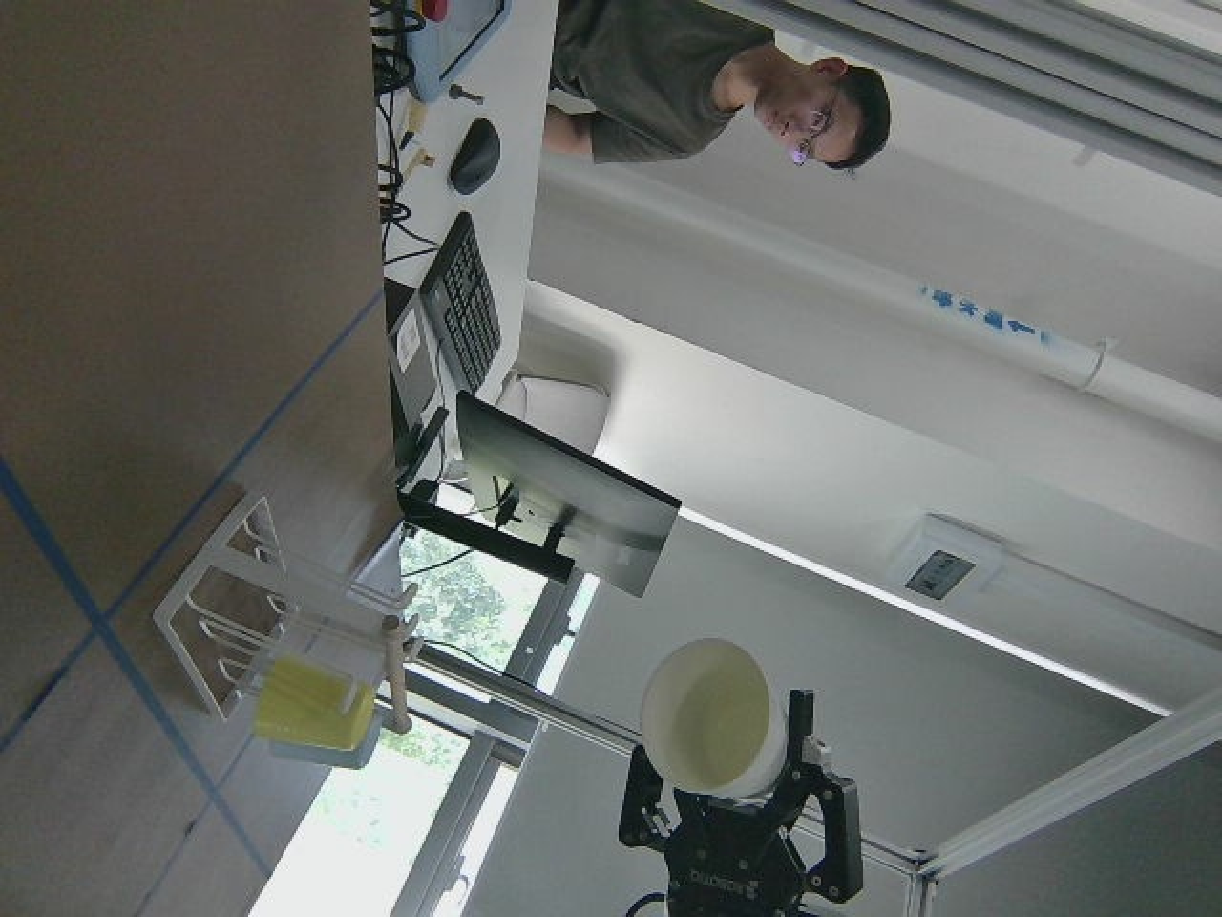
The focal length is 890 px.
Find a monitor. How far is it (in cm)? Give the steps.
Location: (566, 511)
Edges: (468, 472), (655, 564)
Apparent span = √((655 − 468)² + (564 − 472)²) = 208 px
Real span ≈ 31.0 cm
Depth = focal length × real span / apparent span = 890 × 31.0 / 208 = 132.6 cm
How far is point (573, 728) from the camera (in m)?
1.430
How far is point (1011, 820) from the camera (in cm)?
119.4
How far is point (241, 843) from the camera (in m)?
1.083
